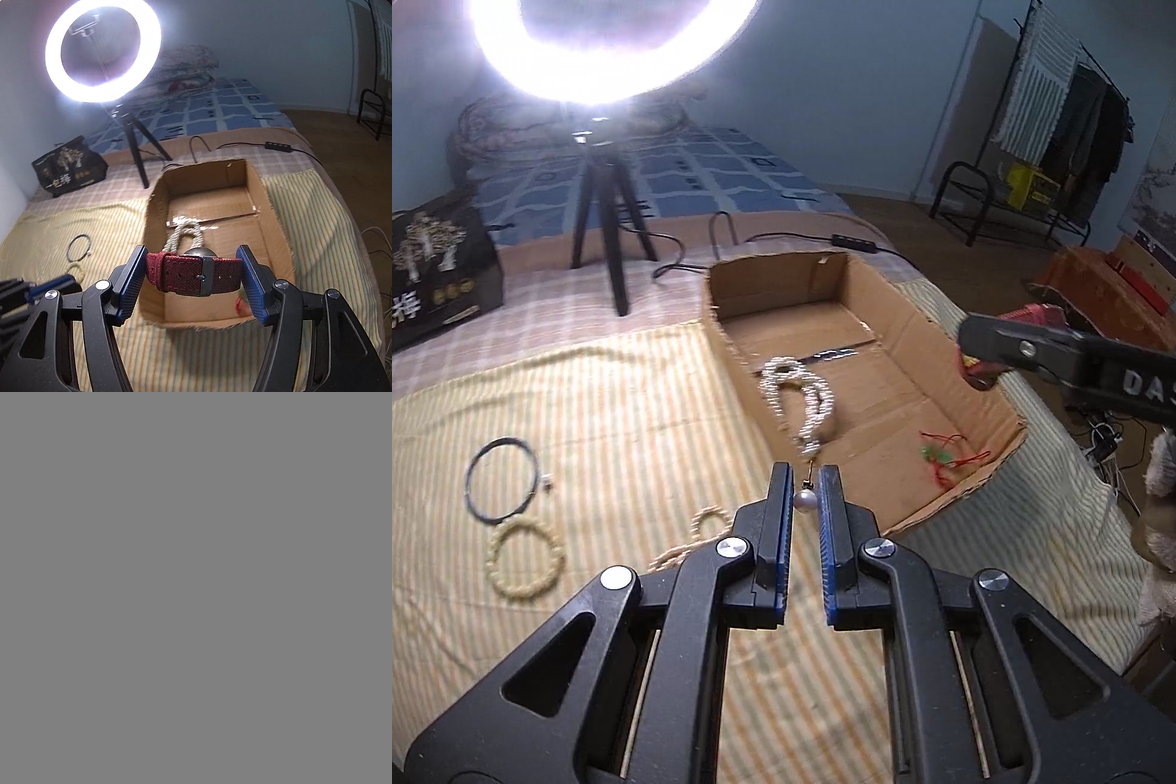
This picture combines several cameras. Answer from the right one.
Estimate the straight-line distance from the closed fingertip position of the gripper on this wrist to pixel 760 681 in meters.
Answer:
0.139

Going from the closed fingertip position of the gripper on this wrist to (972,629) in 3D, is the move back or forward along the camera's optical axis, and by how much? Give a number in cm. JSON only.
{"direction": "back", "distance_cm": 7.6}

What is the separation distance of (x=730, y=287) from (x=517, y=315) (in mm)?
239

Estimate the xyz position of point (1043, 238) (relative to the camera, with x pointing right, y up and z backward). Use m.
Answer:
(2.020, 1.192, -2.210)

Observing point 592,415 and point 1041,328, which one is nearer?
point 1041,328

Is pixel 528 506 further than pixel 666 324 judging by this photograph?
No

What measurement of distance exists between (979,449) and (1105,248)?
10.125 feet

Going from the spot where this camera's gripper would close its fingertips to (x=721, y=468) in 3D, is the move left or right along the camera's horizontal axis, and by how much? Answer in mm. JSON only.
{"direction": "left", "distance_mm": 49}

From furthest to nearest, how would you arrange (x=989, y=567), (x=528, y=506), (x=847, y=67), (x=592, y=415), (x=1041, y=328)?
(x=847, y=67) > (x=592, y=415) > (x=989, y=567) > (x=528, y=506) > (x=1041, y=328)

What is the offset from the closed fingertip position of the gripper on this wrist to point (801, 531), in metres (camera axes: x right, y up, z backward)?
(0.005, -0.060, -0.100)

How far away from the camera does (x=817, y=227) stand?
0.554m

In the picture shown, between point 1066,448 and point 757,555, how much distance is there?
1.288 feet

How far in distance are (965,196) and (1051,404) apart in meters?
1.691

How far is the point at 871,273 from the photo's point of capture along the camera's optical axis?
0.351 m

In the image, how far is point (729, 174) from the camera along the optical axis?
2.445 feet

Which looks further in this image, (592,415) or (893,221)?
(893,221)

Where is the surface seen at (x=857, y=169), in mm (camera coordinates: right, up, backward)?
(372, 1165, -1662)

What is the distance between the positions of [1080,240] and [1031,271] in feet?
4.514

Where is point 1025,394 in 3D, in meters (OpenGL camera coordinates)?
(0.276, -0.005, -0.361)

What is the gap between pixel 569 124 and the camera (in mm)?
687

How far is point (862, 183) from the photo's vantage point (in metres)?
1.741

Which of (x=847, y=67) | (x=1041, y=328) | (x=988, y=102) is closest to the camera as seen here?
(x=1041, y=328)

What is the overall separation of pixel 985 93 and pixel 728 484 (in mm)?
2435

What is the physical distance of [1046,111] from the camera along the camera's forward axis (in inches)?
45.27

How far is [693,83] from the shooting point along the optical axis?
744 mm

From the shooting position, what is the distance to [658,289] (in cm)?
38.0

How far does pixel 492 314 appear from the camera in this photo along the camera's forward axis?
315 millimetres
